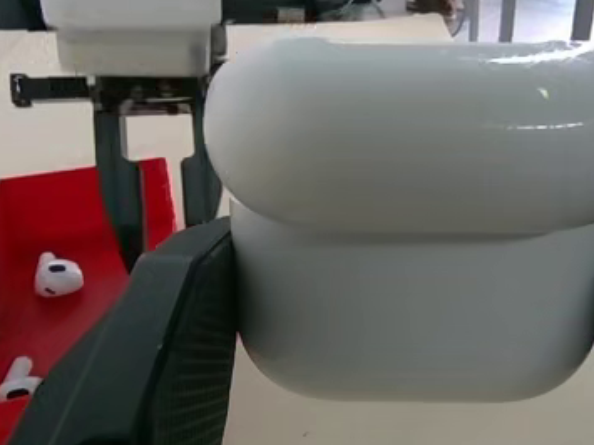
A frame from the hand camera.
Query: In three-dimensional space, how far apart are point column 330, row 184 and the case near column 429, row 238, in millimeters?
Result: 15 millimeters.
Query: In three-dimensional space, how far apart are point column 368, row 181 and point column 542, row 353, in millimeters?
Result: 34 millimeters.
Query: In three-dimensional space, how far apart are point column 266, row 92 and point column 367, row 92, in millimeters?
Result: 11 millimeters.
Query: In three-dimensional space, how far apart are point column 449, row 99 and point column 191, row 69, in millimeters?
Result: 165 millimeters.
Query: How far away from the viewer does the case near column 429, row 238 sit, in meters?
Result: 0.079 meters.
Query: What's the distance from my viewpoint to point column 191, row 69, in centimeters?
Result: 22.3 centimeters.
